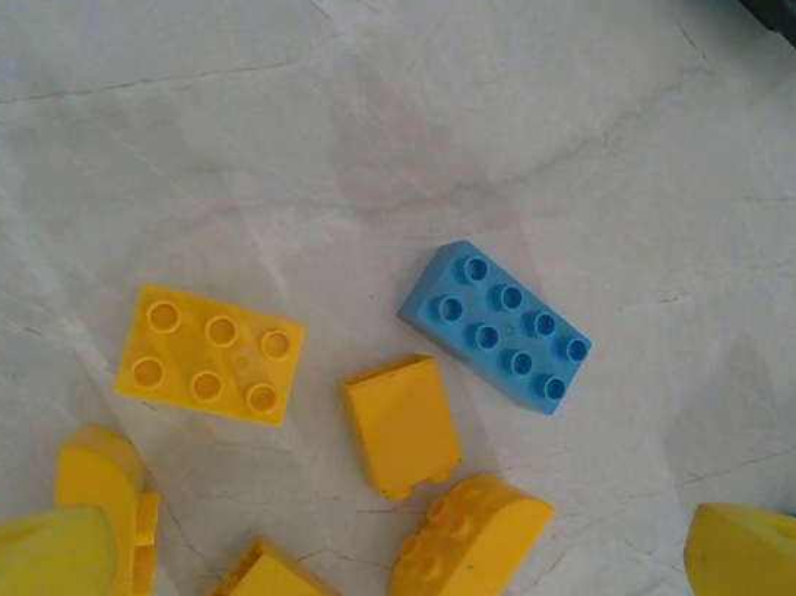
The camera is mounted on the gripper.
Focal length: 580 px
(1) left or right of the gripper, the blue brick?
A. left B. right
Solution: B.
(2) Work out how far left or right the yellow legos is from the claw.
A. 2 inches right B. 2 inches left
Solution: B.
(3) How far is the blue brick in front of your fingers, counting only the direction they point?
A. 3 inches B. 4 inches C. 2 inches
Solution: B.
